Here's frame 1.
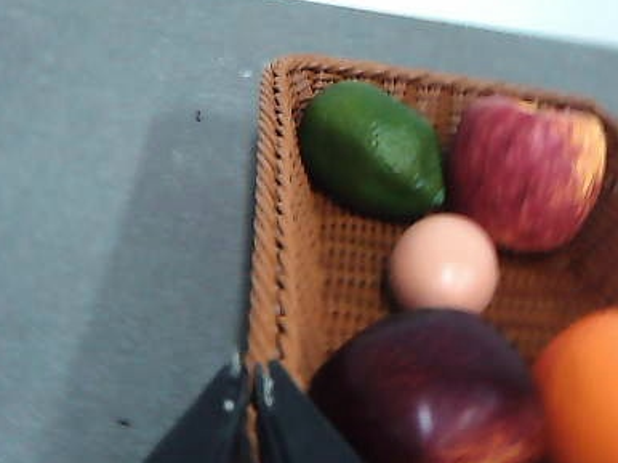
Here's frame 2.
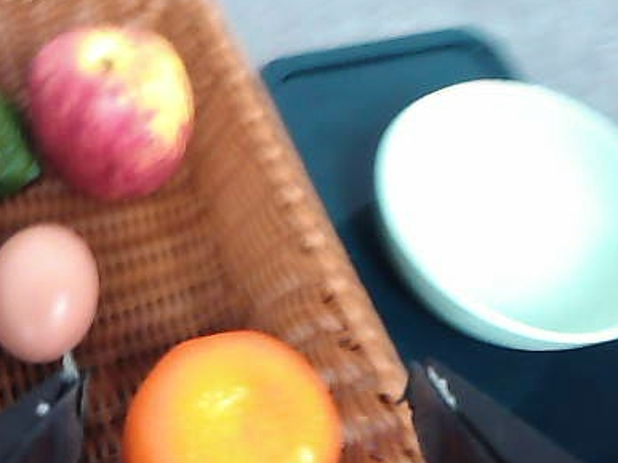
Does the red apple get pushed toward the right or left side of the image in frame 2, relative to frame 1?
Left.

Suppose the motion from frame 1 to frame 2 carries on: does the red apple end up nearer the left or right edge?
Left.

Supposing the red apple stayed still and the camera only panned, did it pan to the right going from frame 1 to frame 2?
Yes.

